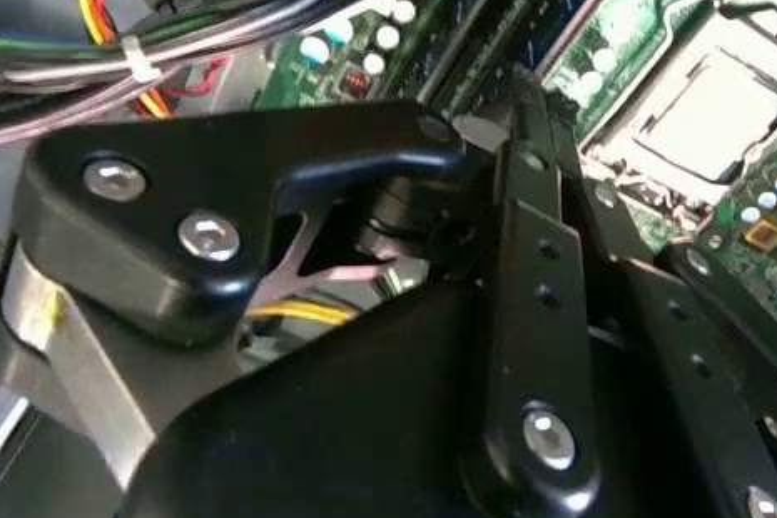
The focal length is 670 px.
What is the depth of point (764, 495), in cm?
6.7
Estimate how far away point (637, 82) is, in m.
0.189
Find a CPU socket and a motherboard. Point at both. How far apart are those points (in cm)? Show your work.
CPU socket: at (731, 89), depth ≈ 18.8 cm
Motherboard: at (767, 2), depth ≈ 17.7 cm
Gap in the image plane ≈ 2.3 cm
Depth gap = 18.8 - 17.7 = 1.1 cm
Total distance = sqrt(gap in the image plane^2 + depth gap^2) = sqrt(2.3^2 + 1.1^2) = 2.5 cm
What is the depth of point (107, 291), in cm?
6.7
